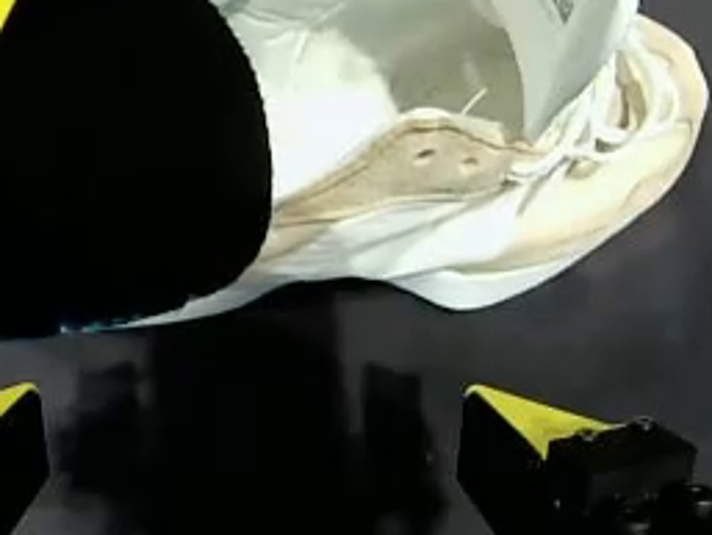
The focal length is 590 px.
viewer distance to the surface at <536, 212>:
7.5 in
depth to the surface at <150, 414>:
7.9 in
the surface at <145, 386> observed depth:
8.0 in
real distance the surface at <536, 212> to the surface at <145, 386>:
5.9 in
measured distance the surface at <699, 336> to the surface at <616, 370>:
2.2 in
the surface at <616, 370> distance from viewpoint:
9.4 in
